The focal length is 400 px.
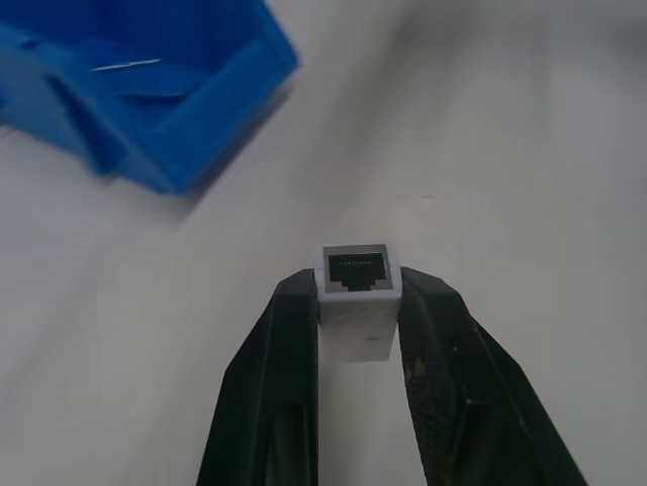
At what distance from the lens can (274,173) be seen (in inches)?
8.89

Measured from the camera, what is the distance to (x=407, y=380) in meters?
0.084

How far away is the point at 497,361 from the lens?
6.4 centimetres

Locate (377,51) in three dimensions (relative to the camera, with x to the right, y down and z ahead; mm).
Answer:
(39, -140, 287)

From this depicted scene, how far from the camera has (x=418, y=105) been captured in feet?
0.848

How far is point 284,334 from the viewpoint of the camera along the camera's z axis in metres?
0.070

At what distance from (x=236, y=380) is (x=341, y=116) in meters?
0.215

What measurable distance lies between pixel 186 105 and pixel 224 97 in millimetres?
22

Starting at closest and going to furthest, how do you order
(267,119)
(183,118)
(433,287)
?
(433,287) < (183,118) < (267,119)

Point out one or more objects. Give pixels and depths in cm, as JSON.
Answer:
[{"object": "white coupler", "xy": [356, 271], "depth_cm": 9.0}]

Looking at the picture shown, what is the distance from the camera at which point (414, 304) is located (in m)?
0.079

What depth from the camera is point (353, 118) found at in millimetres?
250

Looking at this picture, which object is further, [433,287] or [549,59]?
[549,59]

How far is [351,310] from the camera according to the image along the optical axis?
0.091 m

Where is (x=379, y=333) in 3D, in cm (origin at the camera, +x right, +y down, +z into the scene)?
(1.4, 2.2, 9.9)

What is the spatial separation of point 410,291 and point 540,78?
26.9 cm

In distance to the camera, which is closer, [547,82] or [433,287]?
[433,287]

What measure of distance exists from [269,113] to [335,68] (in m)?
0.064
